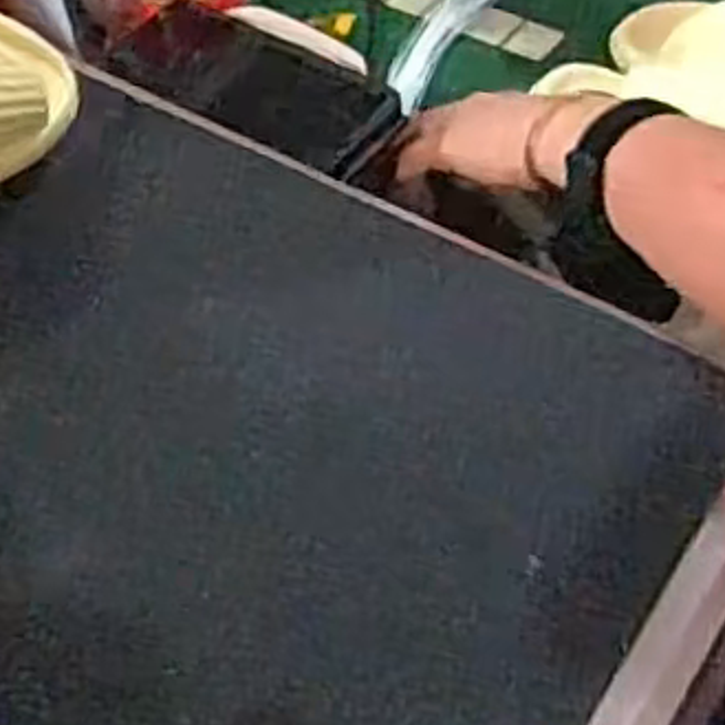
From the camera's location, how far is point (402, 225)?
0.587m

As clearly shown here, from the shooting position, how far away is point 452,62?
82.8 centimetres

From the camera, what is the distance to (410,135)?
700 millimetres

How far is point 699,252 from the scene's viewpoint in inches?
21.02

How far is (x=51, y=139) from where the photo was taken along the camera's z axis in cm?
56.5

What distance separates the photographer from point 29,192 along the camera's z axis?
57.0 cm

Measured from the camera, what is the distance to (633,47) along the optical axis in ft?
2.631

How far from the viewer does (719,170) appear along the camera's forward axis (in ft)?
1.696
